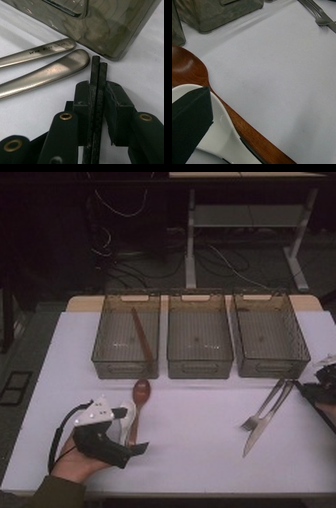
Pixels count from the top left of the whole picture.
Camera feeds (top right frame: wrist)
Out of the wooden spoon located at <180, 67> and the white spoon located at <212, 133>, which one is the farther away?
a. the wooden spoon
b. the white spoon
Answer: a. the wooden spoon
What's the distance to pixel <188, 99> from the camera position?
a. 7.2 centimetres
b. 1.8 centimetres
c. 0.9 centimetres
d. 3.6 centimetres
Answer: a. 7.2 centimetres
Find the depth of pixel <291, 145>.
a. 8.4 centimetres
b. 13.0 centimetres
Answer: b. 13.0 centimetres
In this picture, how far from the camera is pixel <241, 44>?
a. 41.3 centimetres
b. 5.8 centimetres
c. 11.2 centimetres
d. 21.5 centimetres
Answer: d. 21.5 centimetres
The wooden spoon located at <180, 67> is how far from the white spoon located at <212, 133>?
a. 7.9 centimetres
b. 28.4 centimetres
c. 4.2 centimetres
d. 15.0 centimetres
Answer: a. 7.9 centimetres
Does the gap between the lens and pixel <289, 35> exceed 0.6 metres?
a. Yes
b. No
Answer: b. No
